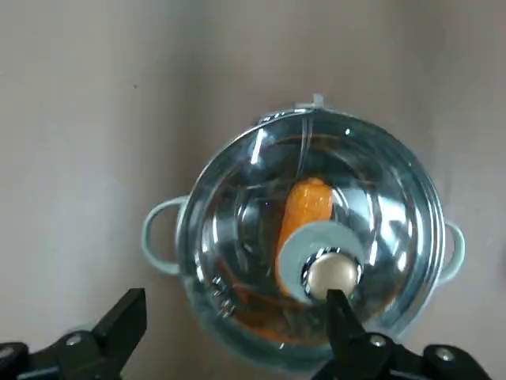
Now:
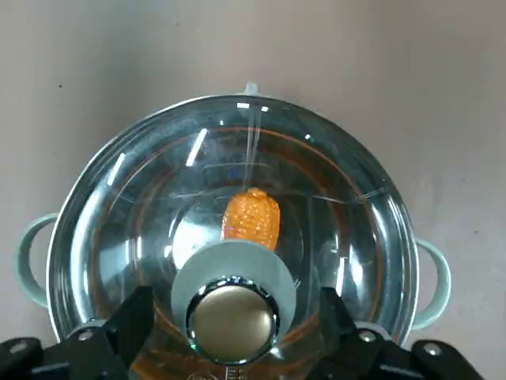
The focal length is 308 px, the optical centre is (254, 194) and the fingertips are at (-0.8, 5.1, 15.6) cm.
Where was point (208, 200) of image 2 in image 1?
[268, 188]
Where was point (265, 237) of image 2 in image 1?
[324, 216]
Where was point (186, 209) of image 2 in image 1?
[249, 197]
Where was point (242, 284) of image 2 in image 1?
[336, 251]
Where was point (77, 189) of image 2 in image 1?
[193, 194]
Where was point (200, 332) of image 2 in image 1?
[315, 283]
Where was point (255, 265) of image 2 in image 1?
[342, 239]
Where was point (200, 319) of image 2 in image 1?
[313, 276]
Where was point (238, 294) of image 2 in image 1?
[336, 257]
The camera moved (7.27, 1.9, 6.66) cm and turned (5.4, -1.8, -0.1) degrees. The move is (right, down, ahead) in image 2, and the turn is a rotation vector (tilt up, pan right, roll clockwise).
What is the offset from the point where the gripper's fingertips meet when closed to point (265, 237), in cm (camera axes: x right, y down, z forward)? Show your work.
In image 1: (324, 216)
Lens distortion: small
Corrected for the turn = (324, 216) rotated by (-5.4, 1.8, 0.1) degrees = (335, 246)
Shift in x = 335 - 265 = 70 px
Pixels from centre = 335 - 254 = 81 px
Depth = (focal length · move right - pixels from centre · move ahead) / shift = (308 · 7.27 - 81 · 6.66) / 70 = (2239.16 - 539.46) / 70 = 1699.7 / 70 = 24.3 cm
Right of the camera = (x - centre x) · depth / focal length = (265 - 254) · 24.3 / 308 = 0.9 cm
Down from the camera = (y - centre y) · depth / focal length = (237 - 194) · 24.3 / 308 = 3.4 cm
From the fingertips = (right, down, depth) - fingertips = (0.9, 3.4, 24.3) - (-0.8, 5.1, 15.6) = (1.7, -1.7, 8.7) cm
If I closed now, would that point be between the fingertips? no
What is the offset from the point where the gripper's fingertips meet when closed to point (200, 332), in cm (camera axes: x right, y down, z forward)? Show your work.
In image 1: (315, 283)
Lens distortion: small
Corrected for the turn = (315, 283) rotated by (-5.4, 1.8, 0.1) degrees = (327, 316)
Shift in x = 327 - 200 = 127 px
Pixels from centre = 327 - 254 = 73 px
Depth = (focal length · move right - pixels from centre · move ahead) / shift = (308 · 7.27 - 73 · 6.66) / 127 = (2239.16 - 486.18) / 127 = 1752.98 / 127 = 13.8 cm
Right of the camera = (x - centre x) · depth / focal length = (200 - 254) · 13.8 / 308 = -2.4 cm
Down from the camera = (y - centre y) · depth / focal length = (332 - 194) · 13.8 / 308 = 6.2 cm
From the fingertips = (right, down, depth) - fingertips = (-2.4, 6.2, 13.8) - (-0.8, 5.1, 15.6) = (-1.6, 1.1, -1.8) cm
If I closed now, would that point be between the fingertips? yes
